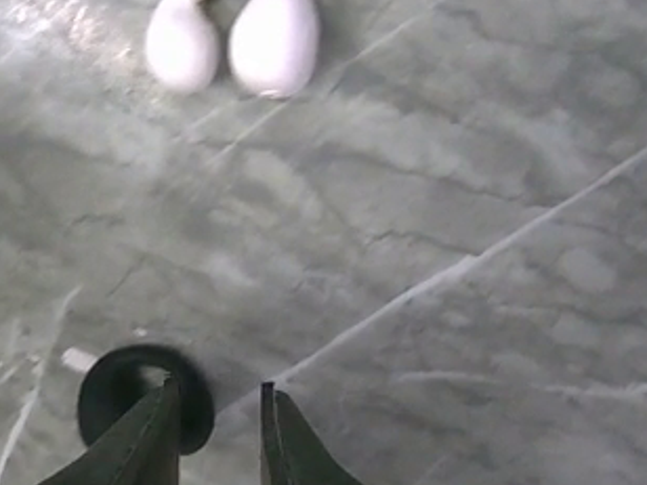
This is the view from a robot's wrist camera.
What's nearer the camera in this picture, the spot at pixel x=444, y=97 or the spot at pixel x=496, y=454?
The spot at pixel x=444, y=97.
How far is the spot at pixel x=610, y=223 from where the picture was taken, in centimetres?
14.4cm.
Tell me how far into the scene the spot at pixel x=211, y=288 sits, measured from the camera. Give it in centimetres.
15.6cm.
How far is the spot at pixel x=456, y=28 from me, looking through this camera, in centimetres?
13.6cm.
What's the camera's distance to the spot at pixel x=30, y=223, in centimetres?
15.5cm.
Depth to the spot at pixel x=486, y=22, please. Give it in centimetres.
13.5cm.
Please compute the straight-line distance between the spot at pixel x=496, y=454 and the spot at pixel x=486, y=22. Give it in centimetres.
8.1cm.
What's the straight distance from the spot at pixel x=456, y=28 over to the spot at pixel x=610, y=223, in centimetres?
4.2cm.
